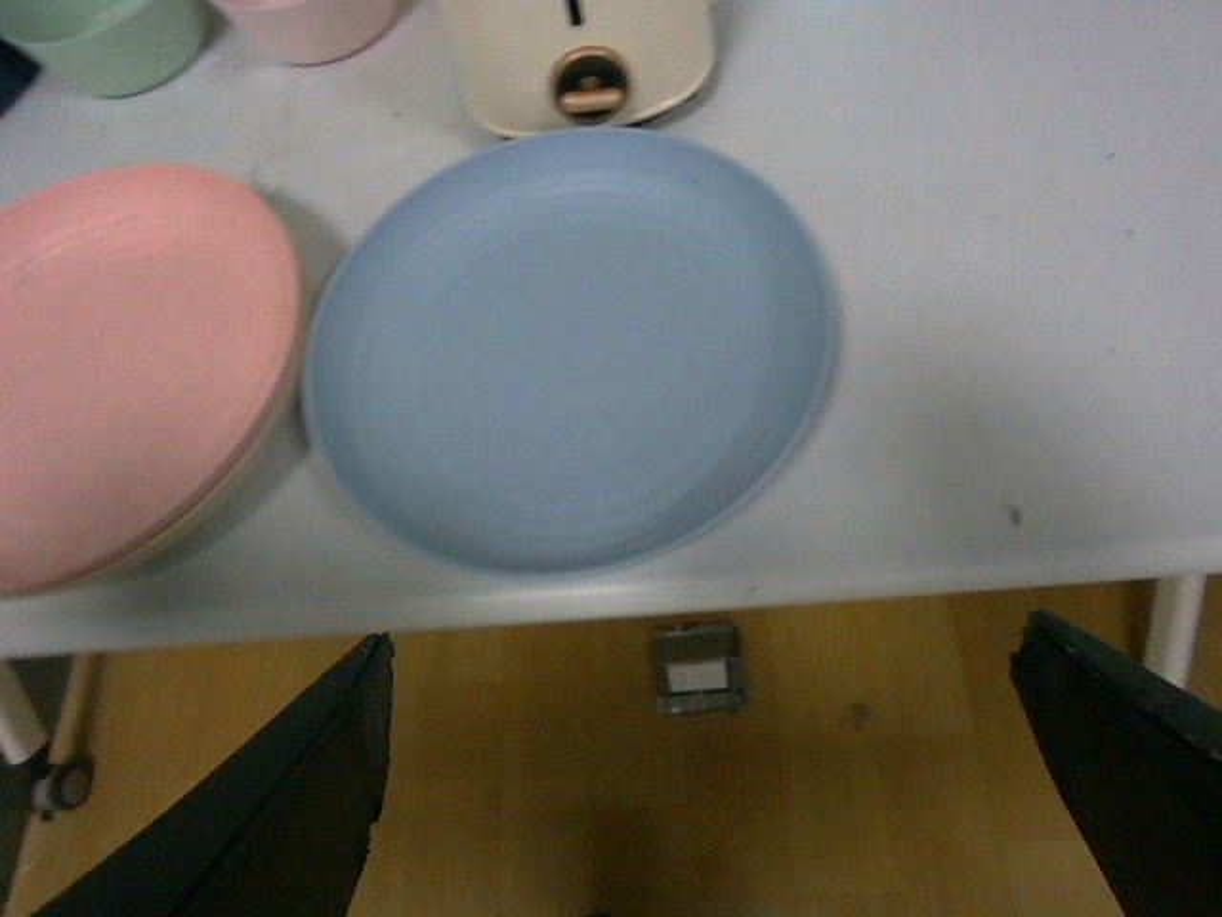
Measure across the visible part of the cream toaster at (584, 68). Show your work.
Real size ≈ 12.4 cm
Edges: (461, 68), (711, 68)
Apparent size = 711 - 461 = 250 px
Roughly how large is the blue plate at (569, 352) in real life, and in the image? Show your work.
Real size ≈ 21.8 cm
Edges: (391, 531), (749, 173)
Apparent size = √((749 - 391)² + (531 - 173)²) = 506 px
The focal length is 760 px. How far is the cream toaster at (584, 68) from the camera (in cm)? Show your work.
Depth = focal length · real size / apparent size = 760 · 12.4 / 250 = 37.7 cm
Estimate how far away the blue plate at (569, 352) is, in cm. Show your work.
Depth = focal length · real size / apparent size = 760 · 21.8 / 506 = 32.7 cm
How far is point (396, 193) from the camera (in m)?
0.41
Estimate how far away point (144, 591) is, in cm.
31.6
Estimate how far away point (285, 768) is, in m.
0.07
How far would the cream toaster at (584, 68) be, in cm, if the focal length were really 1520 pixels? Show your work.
Depth = focal length · real size / apparent size = 1520 · 12.4 / 250 = 75.4 cm
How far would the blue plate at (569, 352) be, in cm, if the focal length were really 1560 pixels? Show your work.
Depth = focal length · real size / apparent size = 1560 · 21.8 / 506 = 67.2 cm
